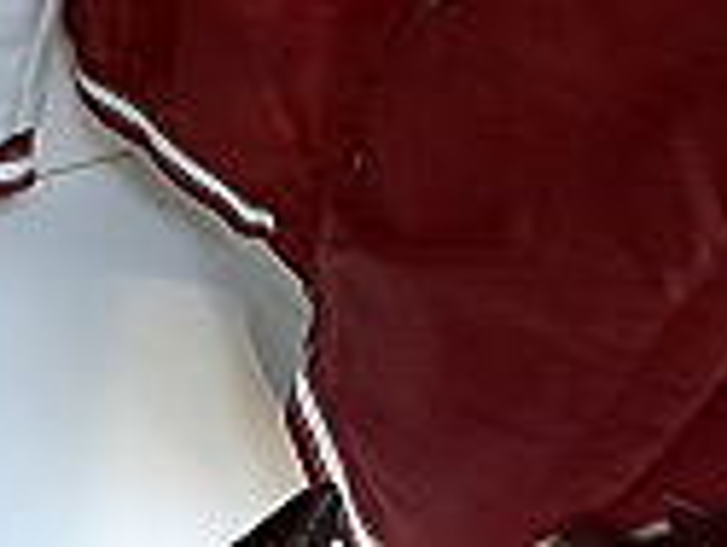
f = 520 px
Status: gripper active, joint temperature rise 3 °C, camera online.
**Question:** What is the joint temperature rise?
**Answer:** 3 °C

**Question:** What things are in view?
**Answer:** Dark red fabric with striped edges, a smooth pale surface, and some dark objects along the bottom edge.

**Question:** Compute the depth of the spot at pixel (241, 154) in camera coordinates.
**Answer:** It's 35.9 centimetres away.

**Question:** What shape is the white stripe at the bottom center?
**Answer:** a long, narrow band

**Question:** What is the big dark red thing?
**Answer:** a piece of fabric, likely a garment

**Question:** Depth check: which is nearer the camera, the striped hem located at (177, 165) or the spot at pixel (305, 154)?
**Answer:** Pretty sure it's the spot at pixel (305, 154).

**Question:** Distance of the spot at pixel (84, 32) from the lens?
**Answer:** Its depth is about 38.0 centimetres.

